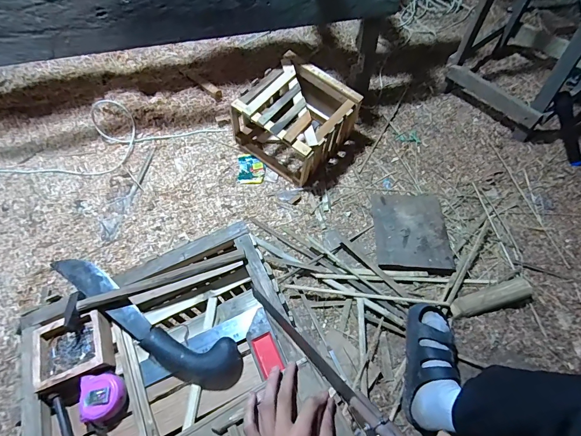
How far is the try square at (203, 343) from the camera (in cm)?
48.9
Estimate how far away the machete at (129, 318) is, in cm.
51.8
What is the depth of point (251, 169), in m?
1.15
